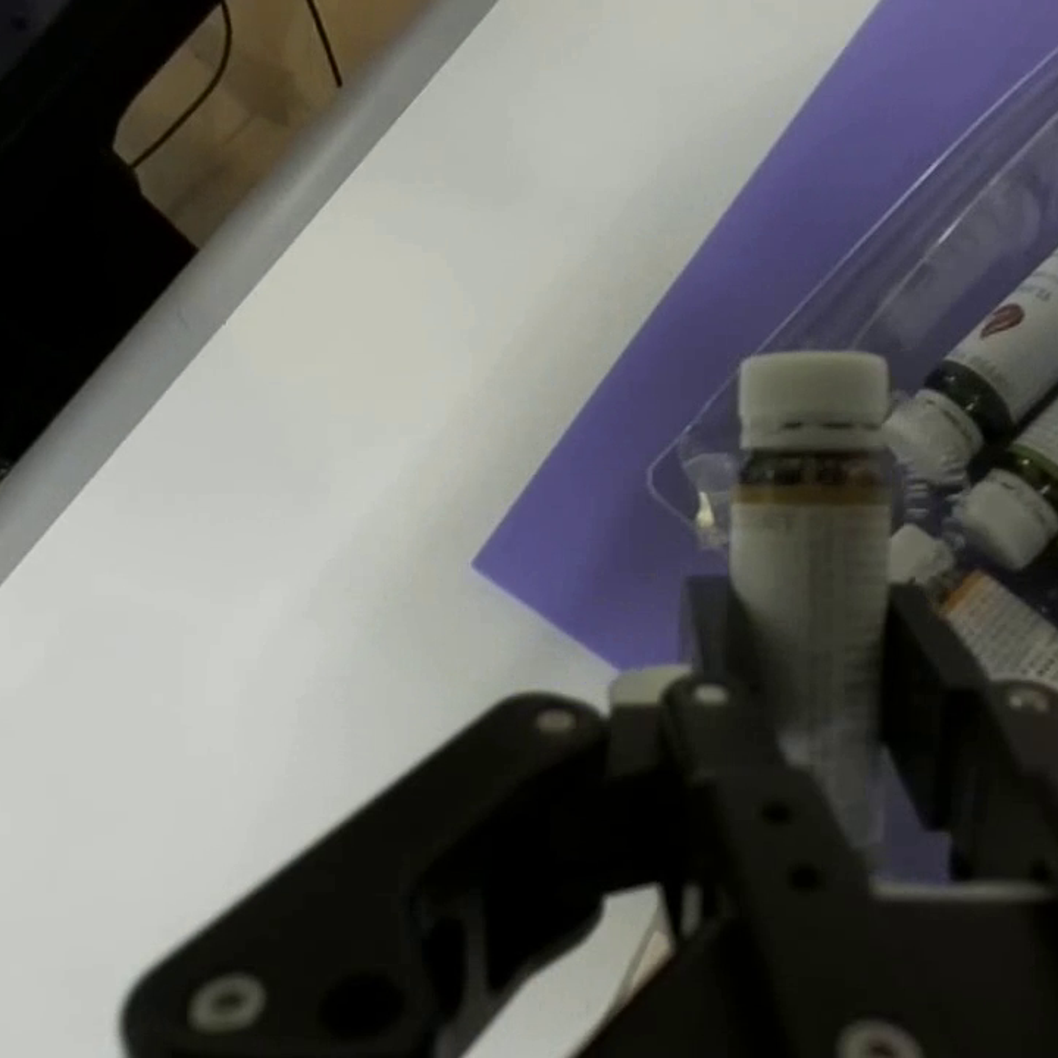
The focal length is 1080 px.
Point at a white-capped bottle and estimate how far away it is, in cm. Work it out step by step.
Position in the image: (814, 553)
Edges: (738, 600), (885, 605)
Apparent span = √((885 - 738)² + (605 - 600)²) = 147 px
Physical span ≈ 2.1 cm
Depth = focal length × physical span / apparent span = 1080 × 2.1 / 147 = 15.4 cm
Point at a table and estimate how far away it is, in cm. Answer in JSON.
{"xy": [332, 441], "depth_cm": 31.9}
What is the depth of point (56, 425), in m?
0.339
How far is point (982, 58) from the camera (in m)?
0.316
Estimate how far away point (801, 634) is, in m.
0.156
